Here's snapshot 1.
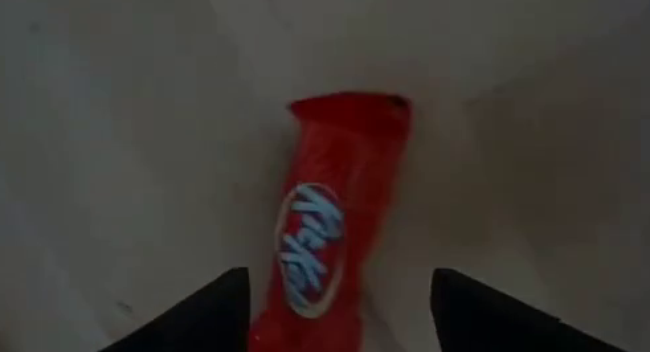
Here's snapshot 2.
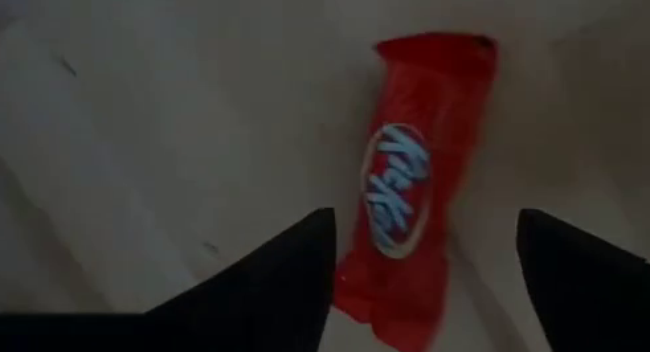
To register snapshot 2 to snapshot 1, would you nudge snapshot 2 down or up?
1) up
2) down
2)
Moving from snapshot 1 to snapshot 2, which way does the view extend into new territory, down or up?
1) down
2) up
1)
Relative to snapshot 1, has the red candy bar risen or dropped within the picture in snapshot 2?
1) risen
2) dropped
1)
